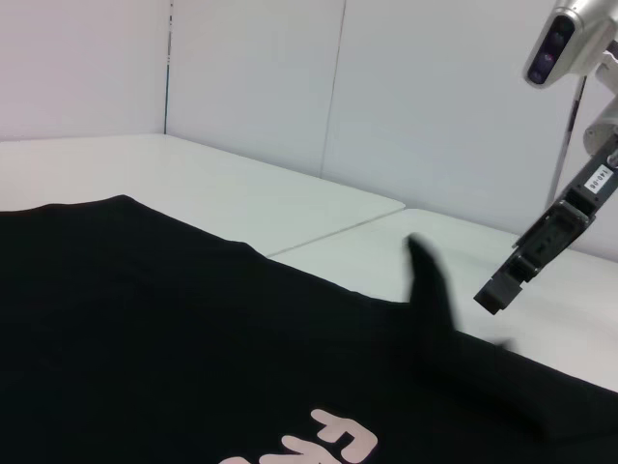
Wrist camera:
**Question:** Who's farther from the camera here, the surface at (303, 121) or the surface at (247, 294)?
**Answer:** the surface at (303, 121)

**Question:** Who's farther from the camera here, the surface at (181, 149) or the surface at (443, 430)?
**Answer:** the surface at (181, 149)

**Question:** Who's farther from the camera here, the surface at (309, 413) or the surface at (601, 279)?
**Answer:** the surface at (601, 279)

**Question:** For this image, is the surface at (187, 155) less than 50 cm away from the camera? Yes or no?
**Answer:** no

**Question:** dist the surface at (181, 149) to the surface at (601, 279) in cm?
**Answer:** 74.8 cm

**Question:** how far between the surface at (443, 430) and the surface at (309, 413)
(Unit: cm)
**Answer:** 8.8 cm

